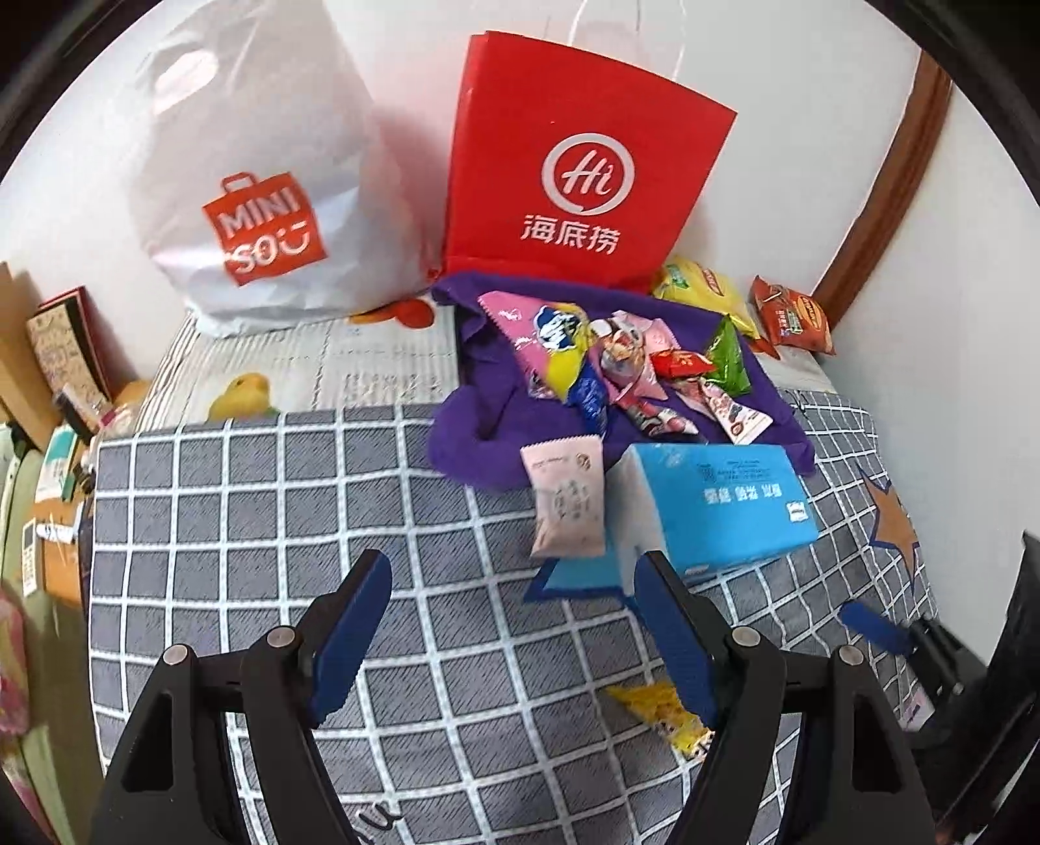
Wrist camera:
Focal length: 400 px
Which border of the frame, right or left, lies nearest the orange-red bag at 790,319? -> Right
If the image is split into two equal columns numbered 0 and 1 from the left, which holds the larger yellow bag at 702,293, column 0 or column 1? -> Column 1
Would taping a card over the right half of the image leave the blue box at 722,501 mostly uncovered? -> No
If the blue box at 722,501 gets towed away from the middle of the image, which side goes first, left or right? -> Right
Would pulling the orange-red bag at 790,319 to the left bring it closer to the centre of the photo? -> Yes
